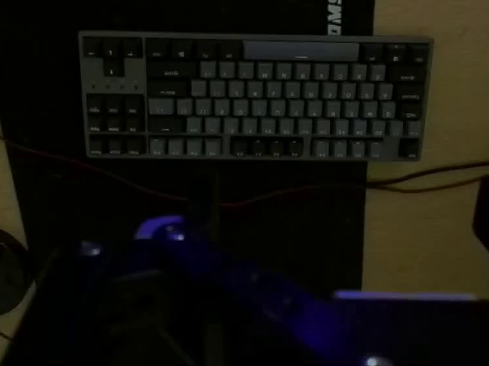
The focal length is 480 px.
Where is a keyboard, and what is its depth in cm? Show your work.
Position in the image: (194, 95)
Opposite edges: (82, 94), (426, 100)
Size in the image = √((426 - 82)² + (100 - 94)²) = 344 px
True size ≈ 35.9 cm
Distance from the camera = focal length × true size / size in the image = 480 × 35.9 / 344 = 50.1 cm
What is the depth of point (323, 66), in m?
0.483
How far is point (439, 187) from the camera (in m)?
0.560
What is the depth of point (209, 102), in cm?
49.2
